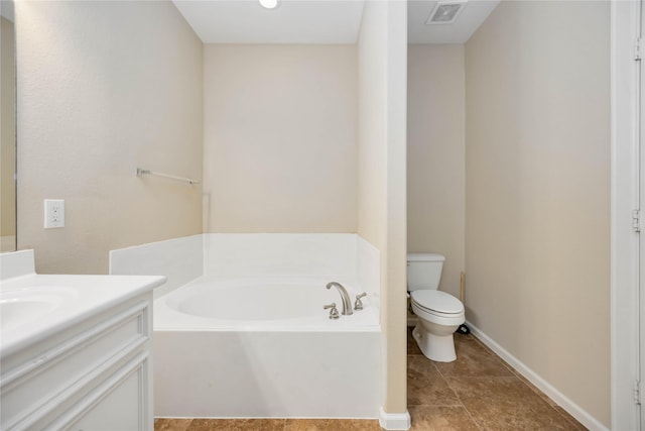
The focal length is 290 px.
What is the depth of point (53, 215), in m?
1.17
